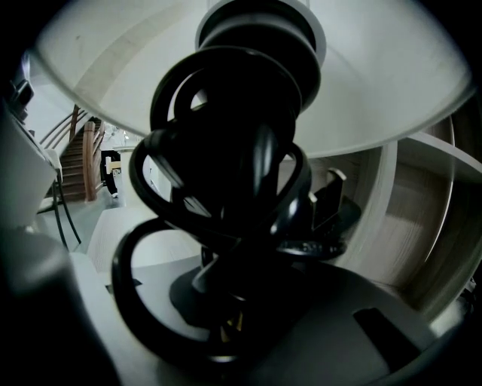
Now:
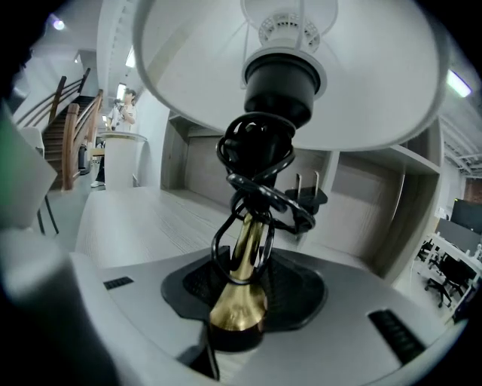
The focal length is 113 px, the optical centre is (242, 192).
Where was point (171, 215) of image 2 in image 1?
[176, 239]
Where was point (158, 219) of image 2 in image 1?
[161, 246]
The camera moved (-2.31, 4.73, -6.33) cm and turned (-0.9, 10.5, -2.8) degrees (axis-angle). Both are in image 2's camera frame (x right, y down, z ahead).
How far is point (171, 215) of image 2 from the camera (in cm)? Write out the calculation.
Same point in image 1: (176, 239)
Lens distortion: too large to triangulate
Depth by eye ≈ 29.4 cm
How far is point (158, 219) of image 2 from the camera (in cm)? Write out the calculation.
Same point in image 1: (161, 246)
Lens distortion: too large to triangulate
Depth by eye ≈ 25.5 cm
